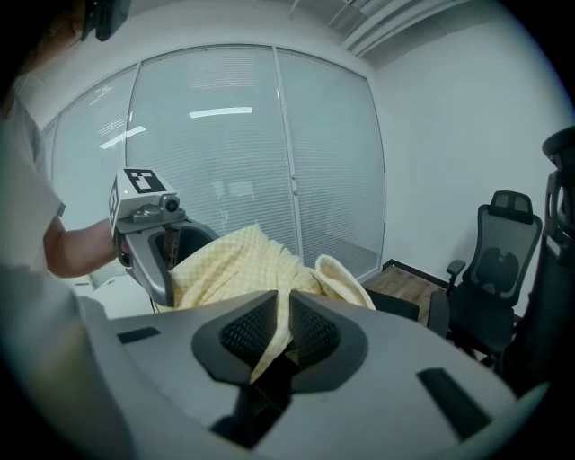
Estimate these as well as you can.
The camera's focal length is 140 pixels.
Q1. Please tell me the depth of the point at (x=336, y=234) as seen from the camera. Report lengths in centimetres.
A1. 113.3 cm

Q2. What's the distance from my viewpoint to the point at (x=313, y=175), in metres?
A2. 0.954 m

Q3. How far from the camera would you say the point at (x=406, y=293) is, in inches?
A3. 43.0 in

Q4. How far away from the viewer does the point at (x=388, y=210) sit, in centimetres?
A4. 132.8 cm

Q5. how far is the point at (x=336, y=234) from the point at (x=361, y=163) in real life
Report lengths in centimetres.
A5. 70.7 cm

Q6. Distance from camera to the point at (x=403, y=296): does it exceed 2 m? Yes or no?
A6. No

